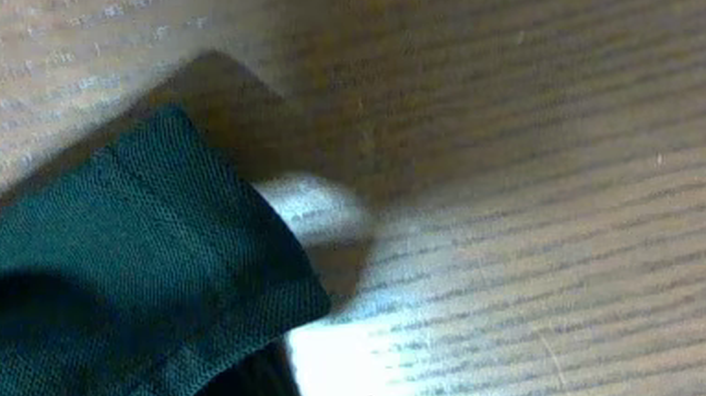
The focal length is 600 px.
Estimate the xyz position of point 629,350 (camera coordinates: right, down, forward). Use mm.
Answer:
(66, 37, 140)

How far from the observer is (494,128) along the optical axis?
126 millimetres

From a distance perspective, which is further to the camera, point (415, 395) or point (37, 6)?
point (415, 395)

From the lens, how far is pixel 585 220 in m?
0.131

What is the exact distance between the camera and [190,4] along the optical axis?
0.118 m

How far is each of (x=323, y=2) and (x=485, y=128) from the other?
41mm

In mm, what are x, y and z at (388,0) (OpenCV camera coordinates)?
(7, -38, 119)

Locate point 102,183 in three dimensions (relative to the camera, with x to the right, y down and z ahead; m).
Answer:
(-0.052, -0.003, 0.124)

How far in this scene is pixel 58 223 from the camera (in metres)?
0.127

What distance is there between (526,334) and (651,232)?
36 millimetres

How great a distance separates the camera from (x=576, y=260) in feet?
0.440

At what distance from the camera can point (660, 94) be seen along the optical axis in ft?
0.407

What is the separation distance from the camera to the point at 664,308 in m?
0.137

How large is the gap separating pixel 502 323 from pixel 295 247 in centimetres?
5.2

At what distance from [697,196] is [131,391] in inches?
5.14

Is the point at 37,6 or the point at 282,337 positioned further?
the point at 282,337

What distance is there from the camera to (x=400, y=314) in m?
0.137

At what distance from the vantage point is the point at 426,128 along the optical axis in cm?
12.6

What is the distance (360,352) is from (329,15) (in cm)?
7.5

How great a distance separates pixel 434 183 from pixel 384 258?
0.066 feet
